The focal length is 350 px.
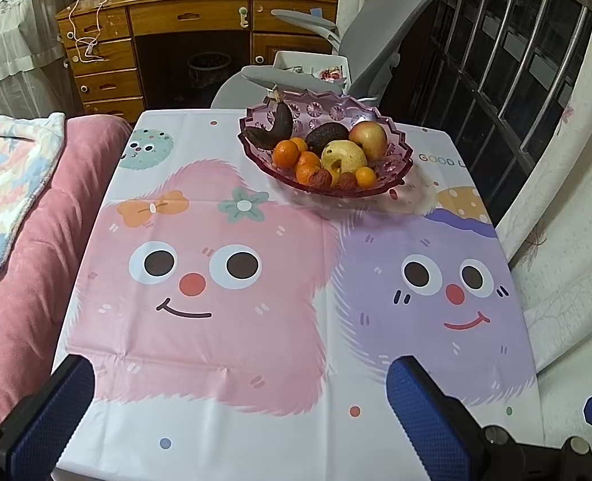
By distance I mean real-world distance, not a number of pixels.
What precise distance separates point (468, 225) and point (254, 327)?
15.86 inches

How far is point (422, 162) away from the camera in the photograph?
2.091ft

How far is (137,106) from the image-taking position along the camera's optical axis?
1450 millimetres

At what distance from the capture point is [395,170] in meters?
0.529

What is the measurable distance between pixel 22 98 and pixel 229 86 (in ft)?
3.436

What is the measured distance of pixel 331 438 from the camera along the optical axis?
13.34 inches

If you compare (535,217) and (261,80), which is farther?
(261,80)

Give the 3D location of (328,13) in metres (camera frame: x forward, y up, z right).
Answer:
(1.165, 0.889, 0.164)

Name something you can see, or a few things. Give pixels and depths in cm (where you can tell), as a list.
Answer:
- pink glass bowl (386, 179)
- tablecloth (228, 448): 31.8 cm

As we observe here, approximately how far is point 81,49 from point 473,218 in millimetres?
1564

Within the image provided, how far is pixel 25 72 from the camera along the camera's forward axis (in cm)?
106.8

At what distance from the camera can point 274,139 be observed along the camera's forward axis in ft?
1.745

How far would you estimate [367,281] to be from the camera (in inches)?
18.25

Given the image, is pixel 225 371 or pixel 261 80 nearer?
pixel 225 371

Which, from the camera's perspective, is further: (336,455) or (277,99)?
(277,99)

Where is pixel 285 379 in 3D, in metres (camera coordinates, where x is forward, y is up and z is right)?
(0.374, -0.157, -0.008)

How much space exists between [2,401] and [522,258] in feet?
3.093

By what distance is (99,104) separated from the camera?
4.582ft
